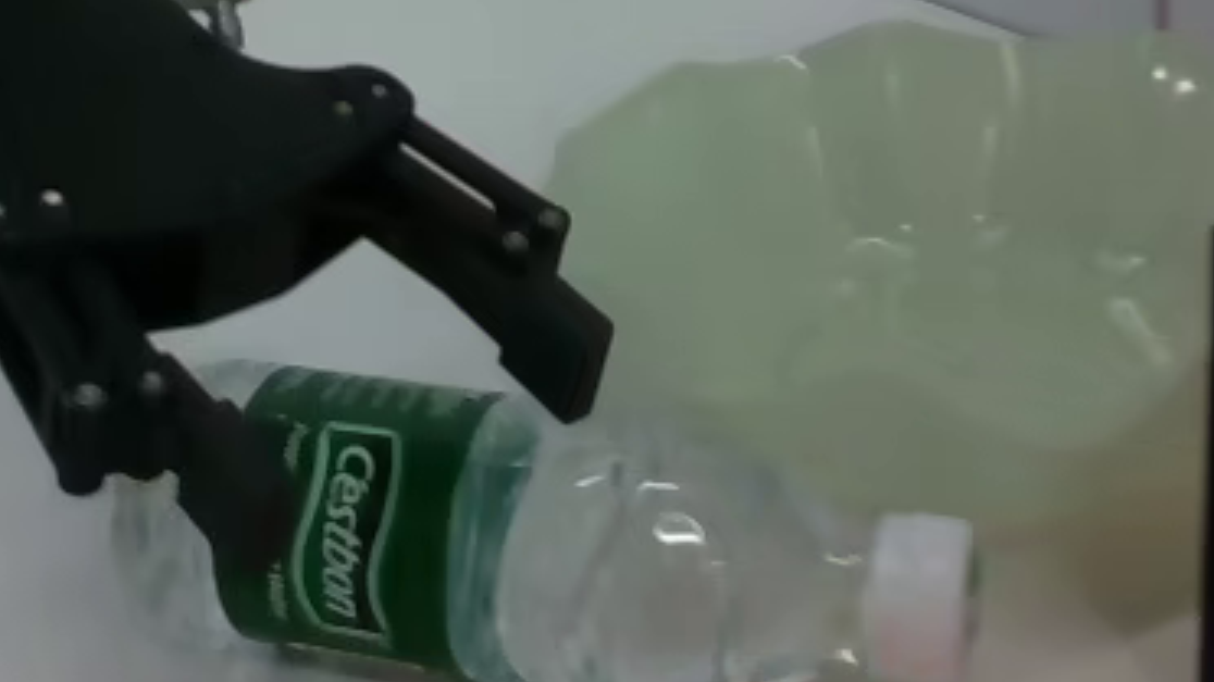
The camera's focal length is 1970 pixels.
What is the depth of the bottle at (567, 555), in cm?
40.5
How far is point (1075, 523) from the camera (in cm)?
45.0
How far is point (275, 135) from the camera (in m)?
0.34
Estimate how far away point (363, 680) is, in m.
0.43
